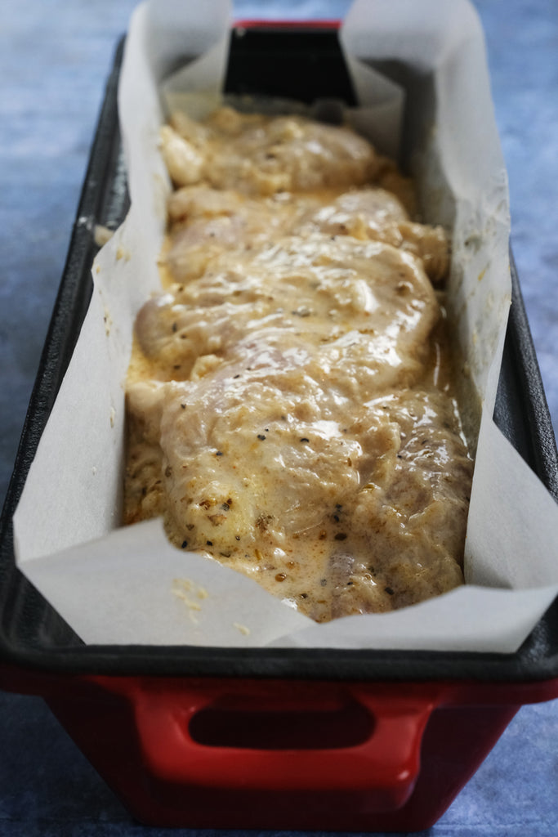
Question: how far away is the pan handle from the camera in this shot
Measure in cm. Digits only.
Answer: 34.7

Question: how long is the thing, the pan handle
Measure in cm. Digits only.
Answer: 7.0

